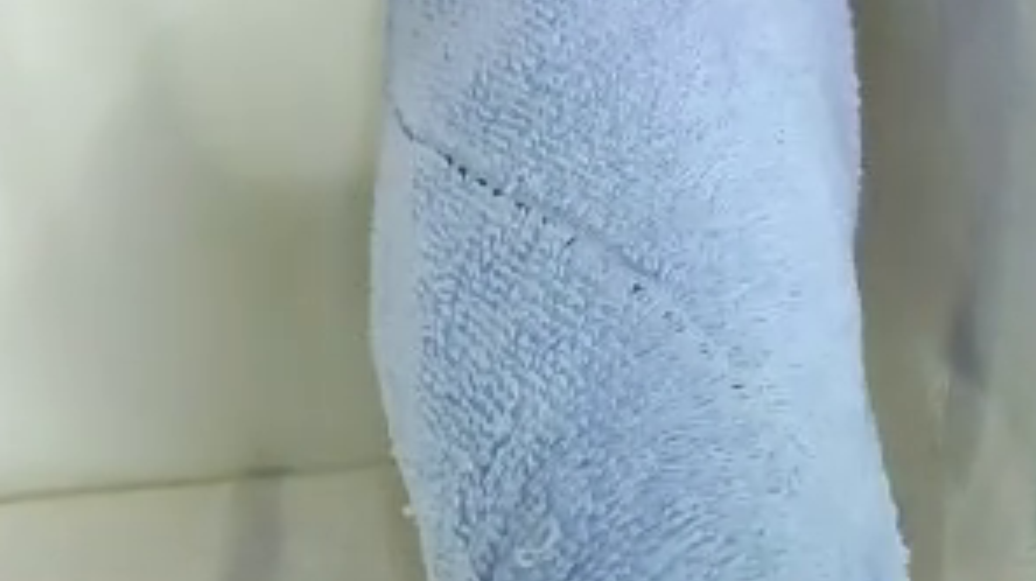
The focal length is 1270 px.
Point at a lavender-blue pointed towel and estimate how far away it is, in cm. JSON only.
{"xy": [645, 414], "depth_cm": 12.4}
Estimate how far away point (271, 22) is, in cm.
24.9
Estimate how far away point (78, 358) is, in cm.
28.4
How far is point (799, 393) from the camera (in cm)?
12.8
